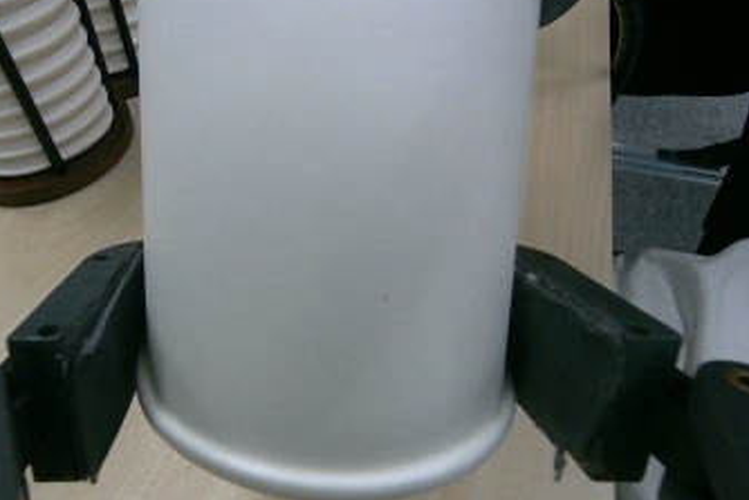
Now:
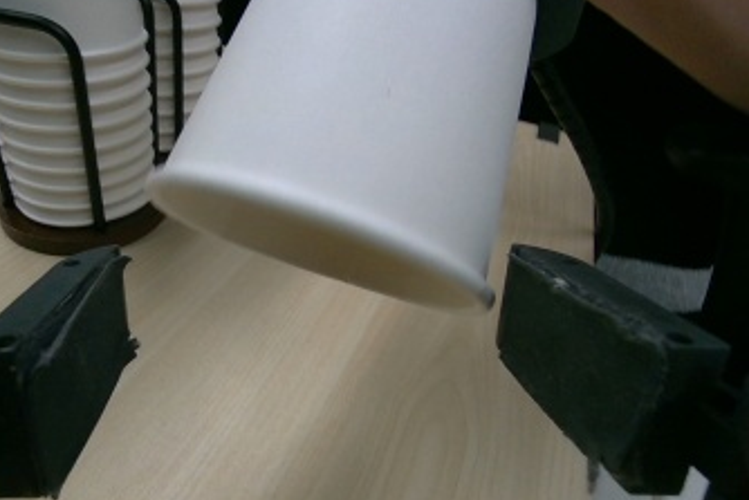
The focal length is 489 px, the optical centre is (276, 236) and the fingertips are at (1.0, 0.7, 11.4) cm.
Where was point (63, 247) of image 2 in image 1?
[28, 196]
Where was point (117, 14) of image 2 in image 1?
out of view
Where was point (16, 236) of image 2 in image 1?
out of view
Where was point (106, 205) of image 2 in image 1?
[60, 146]
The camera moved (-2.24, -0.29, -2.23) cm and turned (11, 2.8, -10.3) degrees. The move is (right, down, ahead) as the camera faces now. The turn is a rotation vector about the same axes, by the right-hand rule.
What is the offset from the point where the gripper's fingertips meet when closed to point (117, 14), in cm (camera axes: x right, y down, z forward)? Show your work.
Same point in image 1: out of view, so can't triangulate
Depth ≈ 23.1 cm
Right of the camera = (x − centre x) × depth ÷ focal length = (117 − 276) × 23.1 ÷ 489 = -7.5 cm
Down from the camera = (y − centre y) × depth ÷ focal length = (14 − 236) × 23.1 ÷ 489 = -10.5 cm
From the fingertips = (right, down, depth) − fingertips = (-7.5, -10.5, 23.1) − (1.0, 0.7, 11.4) = (-8.5, -11.2, 11.7) cm
Would closing now pinch that exact spot? no
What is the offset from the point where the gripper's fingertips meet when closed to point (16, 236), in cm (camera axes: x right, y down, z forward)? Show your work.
Same point in image 1: out of view, so can't triangulate
Depth ≈ 26.9 cm
Right of the camera = (x − centre x) × depth ÷ focal length = (16 − 276) × 26.9 ÷ 489 = -14.3 cm
Down from the camera = (y − centre y) × depth ÷ focal length = (236 − 236) × 26.9 ÷ 489 = 0.0 cm
From the fingertips = (right, down, depth) − fingertips = (-14.3, 0.0, 26.9) − (1.0, 0.7, 11.4) = (-15.3, -0.7, 15.5) cm
Would closing now pinch that exact spot? no
